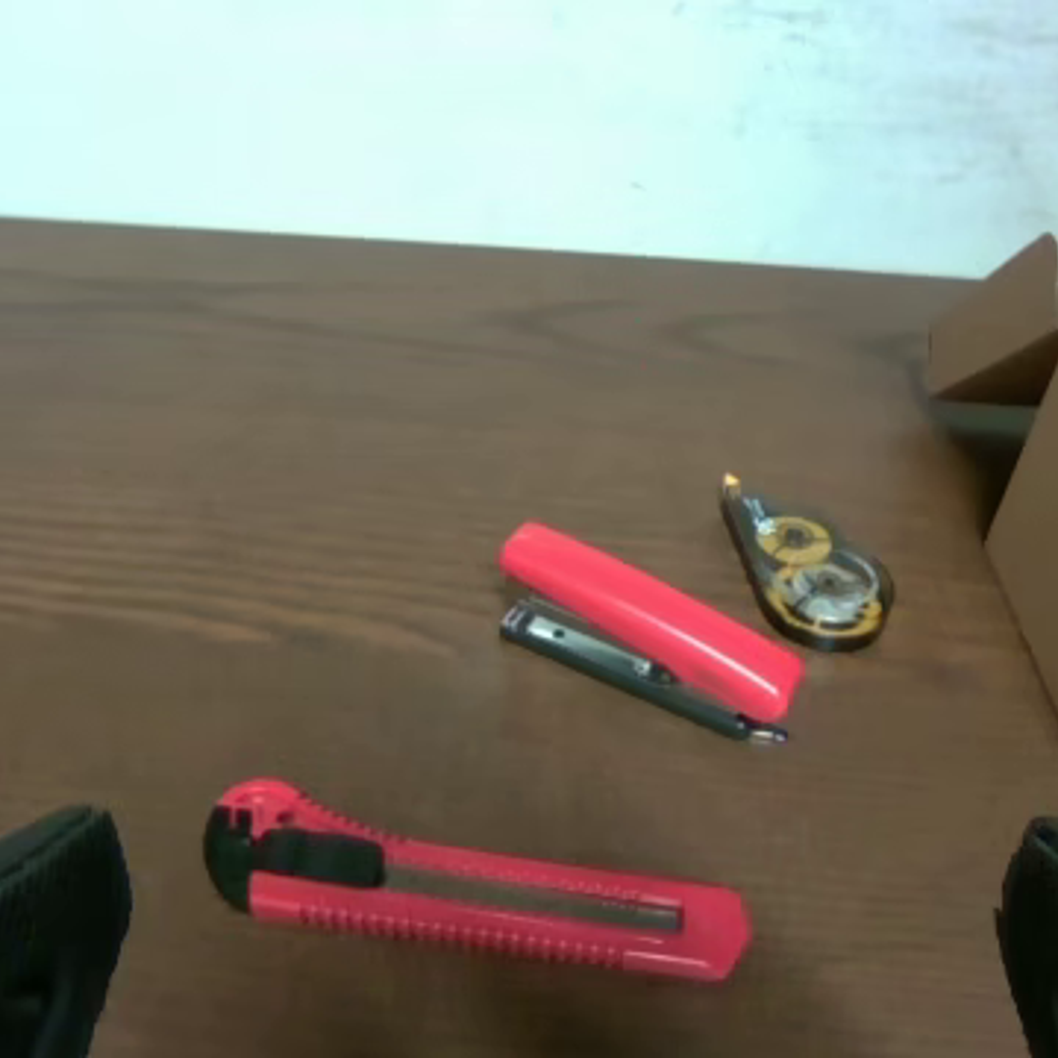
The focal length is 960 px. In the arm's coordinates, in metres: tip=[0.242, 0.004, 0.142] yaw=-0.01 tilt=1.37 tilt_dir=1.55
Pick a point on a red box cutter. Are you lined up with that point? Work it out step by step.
Red box cutter: at (307, 868)
Spot straight below the gripper: below the image
Gap right in the image ≈ -0.058 m
Gap up in the image ≈ 0.086 m
Image right, in the arm's axes = (cos(yaw), sin(yaw)) = (cos(-0.01), sin(-0.01)) = (1.000, -0.010)
Image up, in the arm's axes = (-sin(yaw), cos(yaw)) = (0.010, 1.000)
Move = gap right × image right + gap up × image up = -0.058 × (1.000, -0.010) + 0.086 × (0.010, 1.000) = (-0.057, 0.087) m
Goal = tip + move = (0.242, 0.004) + (-0.057, 0.087) = (0.185, 0.091) m
Length of the move = √((-0.057)² + 0.087²) = 0.104 m
Lined up (within 0.02 m)? 0.104 ≥ 0.02, so no
